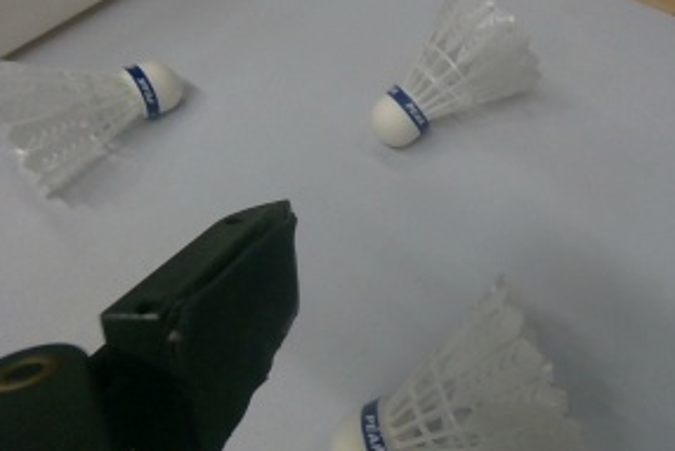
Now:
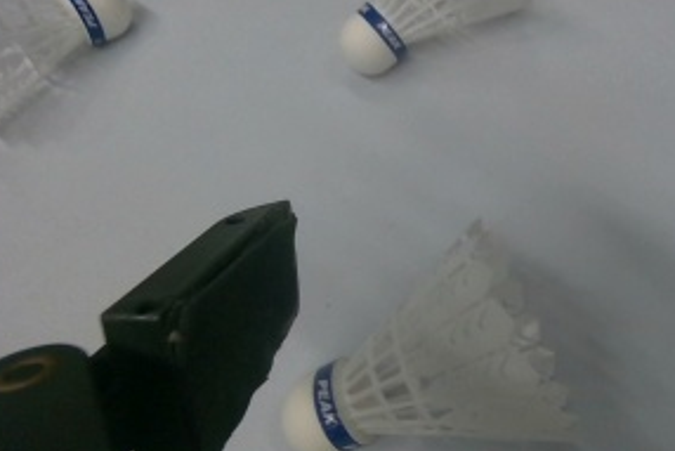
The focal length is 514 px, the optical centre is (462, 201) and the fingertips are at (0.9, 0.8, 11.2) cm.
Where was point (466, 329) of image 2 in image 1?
[501, 364]
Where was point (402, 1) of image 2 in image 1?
[427, 85]
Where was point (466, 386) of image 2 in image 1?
[498, 414]
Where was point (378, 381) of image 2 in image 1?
[421, 413]
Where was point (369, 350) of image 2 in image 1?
[411, 387]
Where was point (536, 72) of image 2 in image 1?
[542, 144]
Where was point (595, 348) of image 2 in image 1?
[603, 387]
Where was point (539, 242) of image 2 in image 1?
[550, 294]
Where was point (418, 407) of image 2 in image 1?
[457, 436]
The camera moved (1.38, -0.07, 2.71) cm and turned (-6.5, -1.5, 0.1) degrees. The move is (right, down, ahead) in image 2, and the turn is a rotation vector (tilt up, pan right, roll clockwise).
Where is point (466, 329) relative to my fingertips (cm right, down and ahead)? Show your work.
Same point in image 1: (501, 364)
Lens distortion: small
Corrected for the turn = (501, 364) rotated by (6.5, 1.5, -0.1) degrees = (513, 302)
Parallax in x = 513 - 466 = 47 px
Pixels from centre = 513 - 462 = 51 px
Depth = (focal length * move right - pixels from centre * move ahead) / parallax = (514 * 1.38 - 51 * 2.71) / 47 = (709.32 - 138.21) / 47 = 571.11 / 47 = 12.2 cm
Right of the camera = (x - centre x) * depth / focal length = (466 - 462) * 12.2 / 514 = 0.1 cm
Down from the camera = (y - centre y) * depth / focal length = (329 - 201) * 12.2 / 514 = 3.0 cm
From the fingertips = (right, down, depth) - fingertips = (0.1, 3.0, 12.2) - (0.9, 0.8, 11.2) = (-0.8, 2.2, 1.0) cm
Would closing now pinch that exact spot? no
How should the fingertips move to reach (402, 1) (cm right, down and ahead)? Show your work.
Same point in image 1: (427, 85)
Lens distortion: small
Corrected for the turn = (427, 85) rotated by (6.5, 1.5, -0.1) degrees = (439, 22)
Parallax in x = 439 - 402 = 37 px
Pixels from centre = 439 - 462 = -23 px
Depth = (focal length * move right - pixels from centre * move ahead) / parallax = (514 * 1.38 - (-23) * 2.71) / 37 = (709.32 - (-62.33)) / 37 = 771.65 / 37 = 20.9 cm
Right of the camera = (x - centre x) * depth / focal length = (402 - 462) * 20.9 / 514 = -2.4 cm
Down from the camera = (y - centre y) * depth / focal length = (1 - 201) * 20.9 / 514 = -8.1 cm
From the fingertips = (right, down, depth) - fingertips = (-2.4, -8.1, 20.9) - (0.9, 0.8, 11.2) = (-3.3, -8.9, 9.7) cm
Would closing now pinch that exact spot? no
